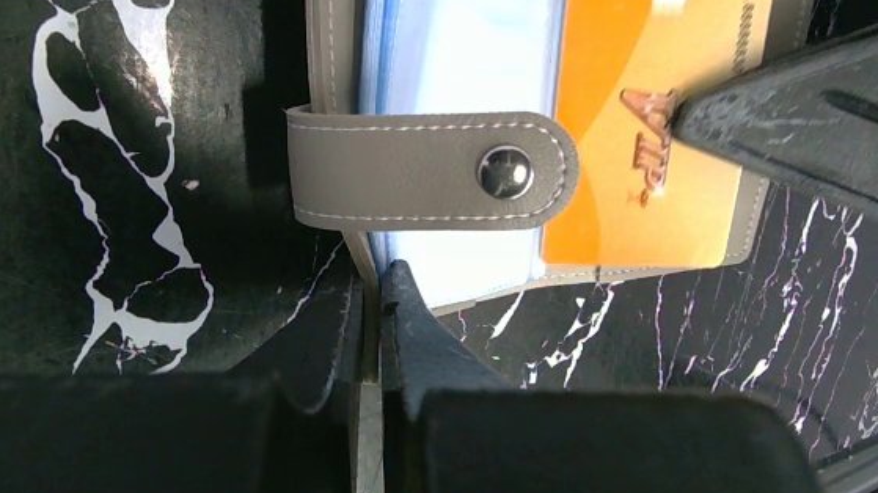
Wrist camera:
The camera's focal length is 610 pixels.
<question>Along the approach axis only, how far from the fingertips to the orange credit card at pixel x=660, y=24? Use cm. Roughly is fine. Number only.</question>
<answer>5</answer>
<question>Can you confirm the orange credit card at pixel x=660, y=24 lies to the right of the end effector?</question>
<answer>Yep.</answer>
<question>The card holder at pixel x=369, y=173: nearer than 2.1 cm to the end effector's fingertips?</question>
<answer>Nope.</answer>
